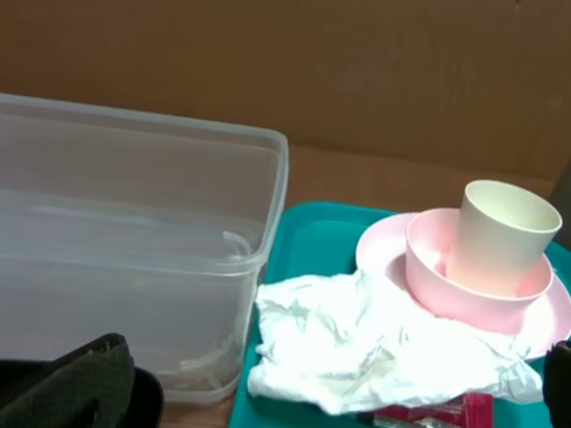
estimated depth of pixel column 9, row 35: 62.9 cm
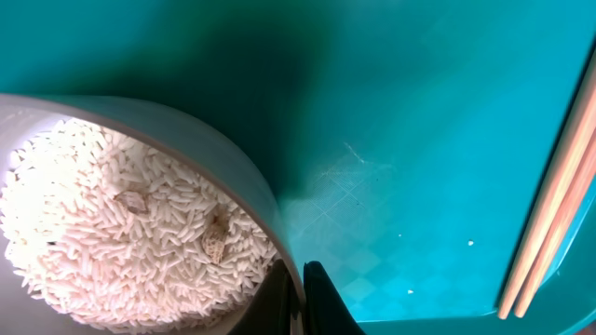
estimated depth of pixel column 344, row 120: 10.3 cm
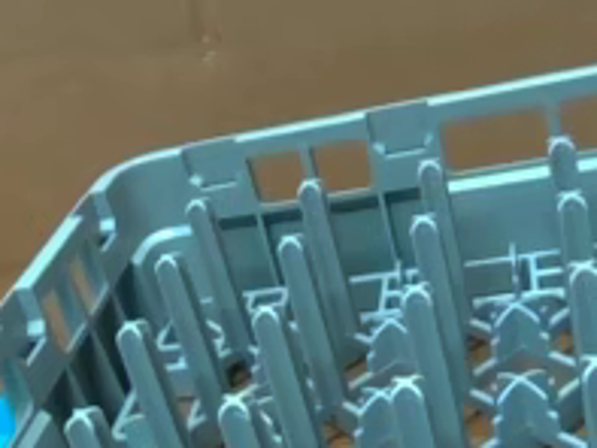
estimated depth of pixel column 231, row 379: 47.6 cm
